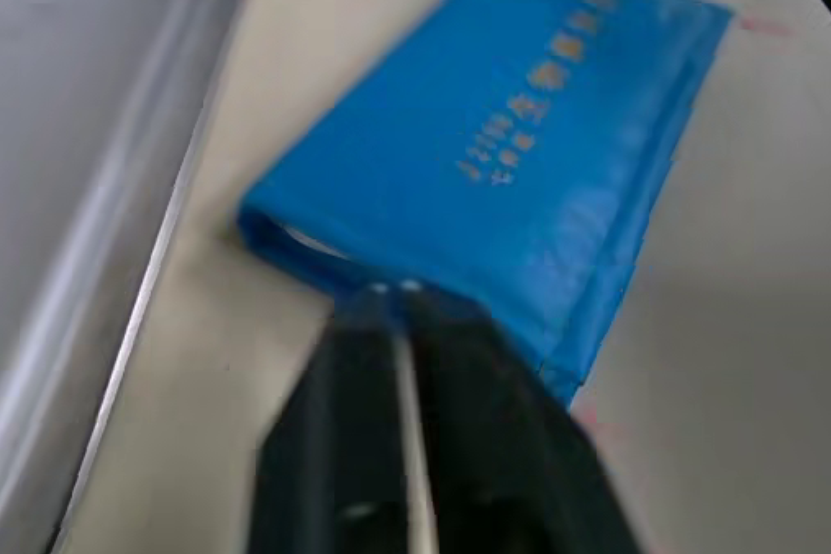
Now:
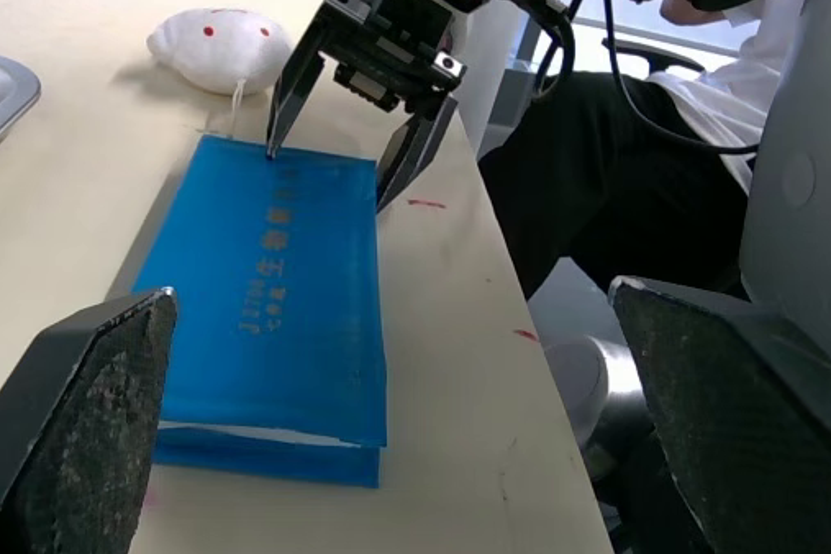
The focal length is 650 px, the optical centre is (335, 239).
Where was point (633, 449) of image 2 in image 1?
out of view
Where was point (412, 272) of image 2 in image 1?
[778, 123]
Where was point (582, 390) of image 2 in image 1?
out of view
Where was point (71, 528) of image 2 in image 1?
on the gripper
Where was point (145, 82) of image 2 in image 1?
out of view
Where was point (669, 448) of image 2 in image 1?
on the gripper
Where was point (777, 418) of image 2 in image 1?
on the gripper
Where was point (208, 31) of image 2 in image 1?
out of view
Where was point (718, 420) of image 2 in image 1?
on the gripper
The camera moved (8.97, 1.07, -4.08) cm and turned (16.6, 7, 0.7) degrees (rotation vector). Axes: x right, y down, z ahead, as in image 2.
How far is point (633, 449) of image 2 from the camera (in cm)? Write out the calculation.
Match in image 1: out of view, so can't triangulate
Depth by eye ≈ 35.5 cm
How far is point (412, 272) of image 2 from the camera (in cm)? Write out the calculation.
Match in image 1: (778, 123)
Lens distortion: small
Corrected for the turn = (778, 123) rotated by (-16.6, -7, -0.7) degrees = (666, 310)
Disparity in x = 666 - 412 = 254 px
Pixels from centre = 666 - 335 = 331 px
Depth = (focal length * move right - pixels from centre * move ahead) / disparity = (650 * 8.97 - 331 * (-4.08)) / 254 = (5830.5 - (-1350.48)) / 254 = 7180.98 / 254 = 28.3 cm
